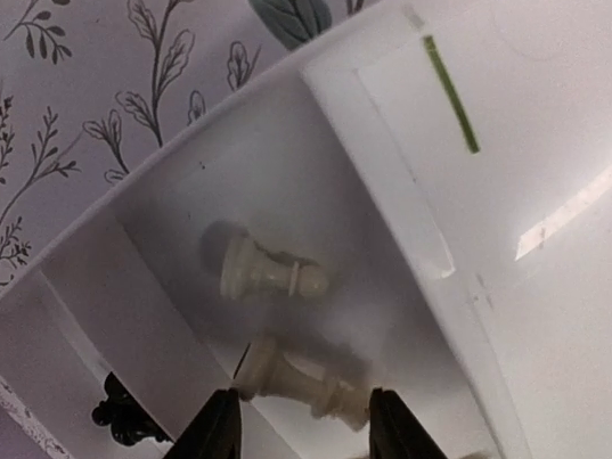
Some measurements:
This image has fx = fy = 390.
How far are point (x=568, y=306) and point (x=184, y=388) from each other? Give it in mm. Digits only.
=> 106
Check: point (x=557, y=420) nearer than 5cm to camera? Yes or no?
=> No.
